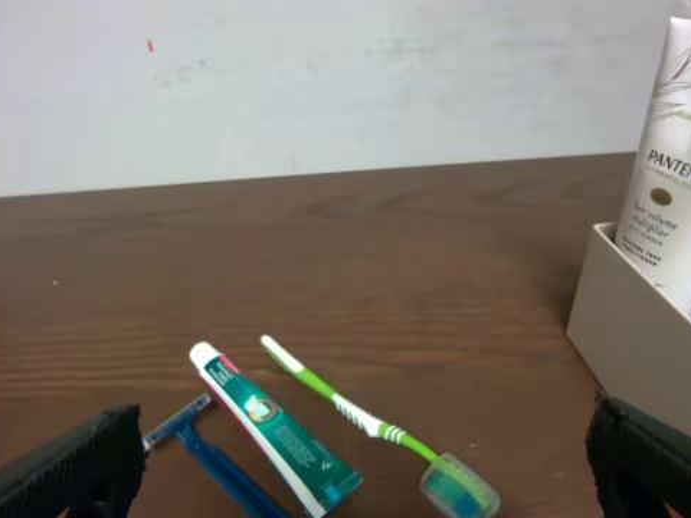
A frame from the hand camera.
In this image, the depth of pixel (x=307, y=97) is roughly 55.6 centimeters.
Pixel (x=366, y=308) is at a depth of 38.0 centimeters.
Pixel (x=624, y=183) appears at a camera distance of 53.3 centimeters.
